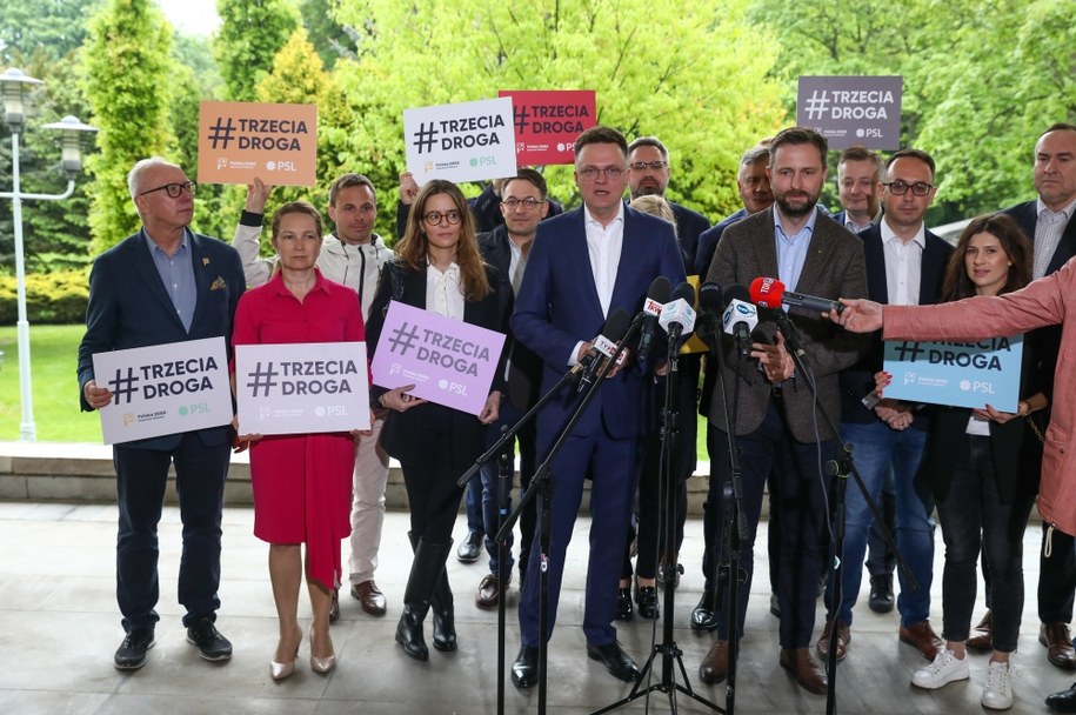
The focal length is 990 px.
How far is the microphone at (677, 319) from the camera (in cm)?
292.4
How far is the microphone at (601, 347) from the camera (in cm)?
297.3
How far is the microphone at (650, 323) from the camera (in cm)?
298.6
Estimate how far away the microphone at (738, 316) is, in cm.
291.6
